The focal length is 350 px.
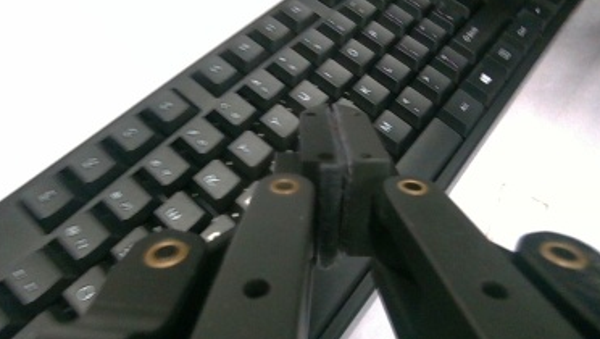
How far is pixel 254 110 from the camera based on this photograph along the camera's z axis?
154 millimetres

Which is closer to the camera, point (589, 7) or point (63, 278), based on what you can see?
point (63, 278)

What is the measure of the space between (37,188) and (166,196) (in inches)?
1.88

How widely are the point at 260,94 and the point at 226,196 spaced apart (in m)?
0.050

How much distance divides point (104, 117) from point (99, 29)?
63mm

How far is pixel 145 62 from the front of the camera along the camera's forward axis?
19.0 centimetres

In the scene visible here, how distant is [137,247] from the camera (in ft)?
0.209

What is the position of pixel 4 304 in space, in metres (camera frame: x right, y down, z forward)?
(-0.098, 0.044, 0.115)

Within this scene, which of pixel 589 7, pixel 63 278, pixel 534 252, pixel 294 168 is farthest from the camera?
pixel 589 7

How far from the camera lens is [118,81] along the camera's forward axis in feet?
0.599

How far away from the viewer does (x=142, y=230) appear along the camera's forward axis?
5.04 inches

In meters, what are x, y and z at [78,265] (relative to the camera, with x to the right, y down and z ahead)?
(-0.078, 0.034, 0.122)

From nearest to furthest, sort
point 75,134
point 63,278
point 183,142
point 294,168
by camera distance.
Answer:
point 294,168 < point 63,278 < point 183,142 < point 75,134

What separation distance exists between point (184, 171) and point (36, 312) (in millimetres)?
67

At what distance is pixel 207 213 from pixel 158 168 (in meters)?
0.027

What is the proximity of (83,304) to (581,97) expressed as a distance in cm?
26.5

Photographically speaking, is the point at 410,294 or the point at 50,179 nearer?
the point at 410,294

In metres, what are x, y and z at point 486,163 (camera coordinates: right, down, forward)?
(0.095, -0.003, 0.176)

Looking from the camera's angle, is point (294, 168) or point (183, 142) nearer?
point (294, 168)

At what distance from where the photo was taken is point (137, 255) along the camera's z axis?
0.062 m

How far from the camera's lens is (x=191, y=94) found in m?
0.160

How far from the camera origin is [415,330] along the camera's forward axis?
0.066 meters

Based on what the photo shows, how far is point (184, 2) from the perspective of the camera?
8.42 inches
